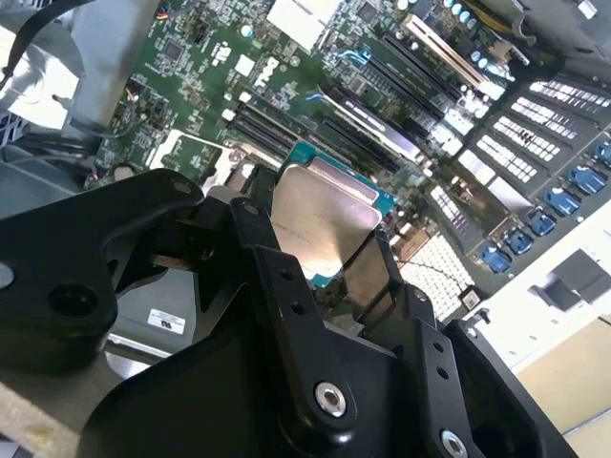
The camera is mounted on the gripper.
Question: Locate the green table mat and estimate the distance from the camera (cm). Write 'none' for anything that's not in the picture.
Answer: none

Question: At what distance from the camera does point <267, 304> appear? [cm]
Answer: 7.6 cm

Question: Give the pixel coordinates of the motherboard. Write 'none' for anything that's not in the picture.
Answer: <382, 86>

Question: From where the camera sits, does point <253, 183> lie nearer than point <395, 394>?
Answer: no

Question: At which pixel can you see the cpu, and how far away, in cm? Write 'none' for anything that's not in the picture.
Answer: <324, 222>, 14.1 cm

